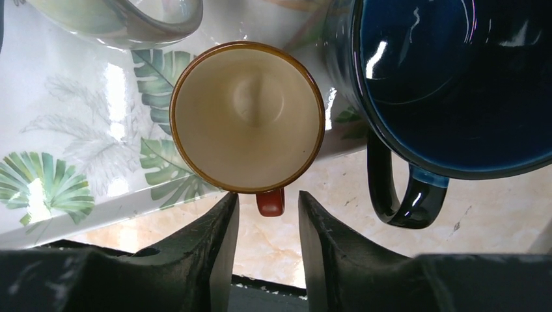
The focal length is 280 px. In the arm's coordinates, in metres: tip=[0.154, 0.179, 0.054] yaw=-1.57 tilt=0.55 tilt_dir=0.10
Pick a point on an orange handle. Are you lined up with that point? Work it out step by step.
Orange handle: at (271, 201)
Spot straight below the gripper: (268, 196)
Gap right in the image ~ 0.002 m
Gap up in the image ~ 0.005 m
Image right, in the arm's axes = (cos(yaw), sin(yaw)) = (cos(-1.57), sin(-1.57)) = (0.001, -1.000)
Image up, in the arm's axes = (-sin(yaw), cos(yaw)) = (1.000, 0.001)
Move = gap right * image right + gap up * image up = 0.002 * (0.001, -1.000) + 0.005 * (1.000, 0.001) = (0.005, -0.002) m
Goal = tip + move = (0.154, 0.179) + (0.005, -0.002) = (0.159, 0.177) m
Distance to move = sqrt(0.005**2 + (-0.002)**2) = 0.005 m
Lined up (within 0.02 m)? 0.005 < 0.02, so yes
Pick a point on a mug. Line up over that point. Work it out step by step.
Mug: at (246, 110)
Spot straight below the gripper: (268, 196)
Gap right in the image ~ -0.010 m
Gap up in the image ~ 0.046 m
Image right, in the arm's axes = (cos(yaw), sin(yaw)) = (cos(-1.57), sin(-1.57)) = (0.001, -1.000)
Image up, in the arm's axes = (-sin(yaw), cos(yaw)) = (1.000, 0.001)
Move = gap right * image right + gap up * image up = -0.010 * (0.001, -1.000) + 0.046 * (1.000, 0.001) = (0.046, 0.010) m
Goal = tip + move = (0.154, 0.179) + (0.046, 0.010) = (0.200, 0.189) m
Distance to move = sqrt(0.046**2 + 0.010**2) = 0.047 m
Lined up before moving (within 0.02 m)? 0.047 >= 0.02, so no
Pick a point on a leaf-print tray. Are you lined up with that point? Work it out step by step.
Leaf-print tray: at (94, 170)
Spot straight below the gripper: (268, 196)
Gap right in the image ~ -0.121 m
Gap up in the image ~ -0.003 m
Image right, in the arm's axes = (cos(yaw), sin(yaw)) = (cos(-1.57), sin(-1.57)) = (0.001, -1.000)
Image up, in the arm's axes = (-sin(yaw), cos(yaw)) = (1.000, 0.001)
Move = gap right * image right + gap up * image up = -0.121 * (0.001, -1.000) + (-0.003) * (1.000, 0.001) = (-0.003, 0.121) m
Goal = tip + move = (0.154, 0.179) + (-0.003, 0.121) = (0.151, 0.300) m
Distance to move = sqrt((-0.003)**2 + 0.121**2) = 0.121 m
Lined up (within 0.02 m)? 0.121 >= 0.02, so no
